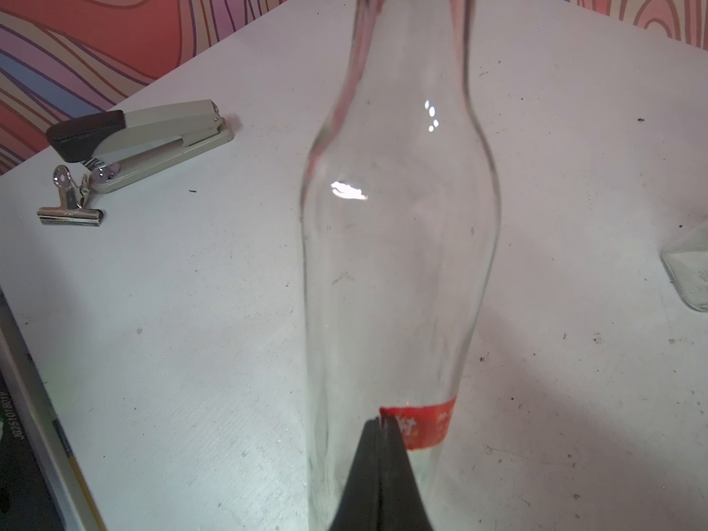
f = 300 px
Query: Based on this wrist cam shot, is the stapler located at (122, 144) left of where the TCP is now? Write 1 for yes and 0 for no.
Result: 1
Query: End effector frame, image vertical: up or down toward the stapler located at (122, 144)?
Result: Up.
Query: How much further along its pointing direction must the tool tip go to reach the level of the stapler located at (122, 144)? (Unit: m)
Result: 0.247 meters.
